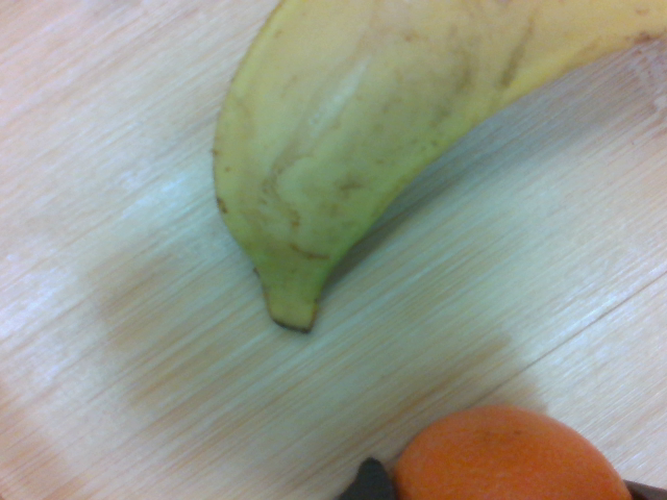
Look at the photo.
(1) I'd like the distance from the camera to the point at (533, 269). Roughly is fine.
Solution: 14 centimeters.
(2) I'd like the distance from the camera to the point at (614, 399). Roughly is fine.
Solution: 15 centimeters.
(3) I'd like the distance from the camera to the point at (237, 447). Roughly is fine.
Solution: 14 centimeters.
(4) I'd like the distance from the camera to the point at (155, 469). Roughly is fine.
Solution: 14 centimeters.
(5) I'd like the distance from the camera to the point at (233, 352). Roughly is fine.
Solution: 14 centimeters.
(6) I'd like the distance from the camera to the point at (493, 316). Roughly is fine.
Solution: 14 centimeters.
